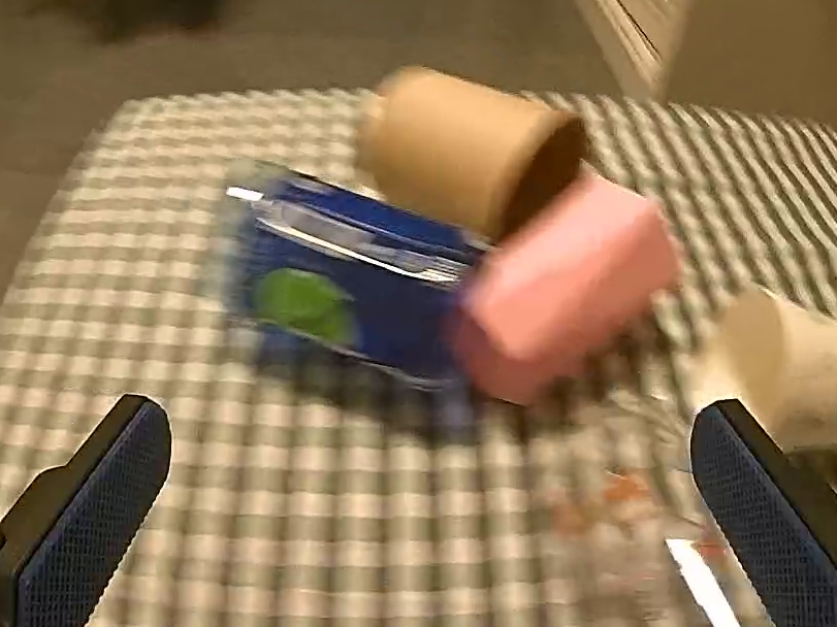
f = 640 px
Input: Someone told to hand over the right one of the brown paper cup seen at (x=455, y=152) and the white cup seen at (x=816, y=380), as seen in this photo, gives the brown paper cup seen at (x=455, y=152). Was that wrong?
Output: yes
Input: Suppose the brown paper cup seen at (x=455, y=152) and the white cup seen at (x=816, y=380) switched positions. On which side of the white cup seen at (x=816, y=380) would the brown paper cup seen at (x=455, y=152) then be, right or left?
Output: right
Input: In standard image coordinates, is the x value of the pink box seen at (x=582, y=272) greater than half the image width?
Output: yes
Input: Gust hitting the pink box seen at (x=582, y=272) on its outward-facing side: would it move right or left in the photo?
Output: left
